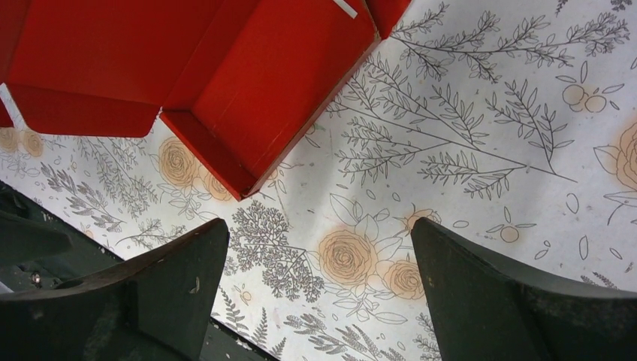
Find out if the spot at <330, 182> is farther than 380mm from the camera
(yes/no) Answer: No
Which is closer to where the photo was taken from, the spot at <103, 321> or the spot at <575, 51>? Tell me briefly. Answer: The spot at <103, 321> is in front.
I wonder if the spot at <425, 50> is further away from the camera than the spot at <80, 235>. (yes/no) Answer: No
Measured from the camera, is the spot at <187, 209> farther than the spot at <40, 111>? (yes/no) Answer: Yes
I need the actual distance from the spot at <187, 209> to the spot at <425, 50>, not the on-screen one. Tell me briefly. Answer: They're about 204mm apart.
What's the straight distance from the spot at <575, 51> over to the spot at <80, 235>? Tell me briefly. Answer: That's roughly 403mm.
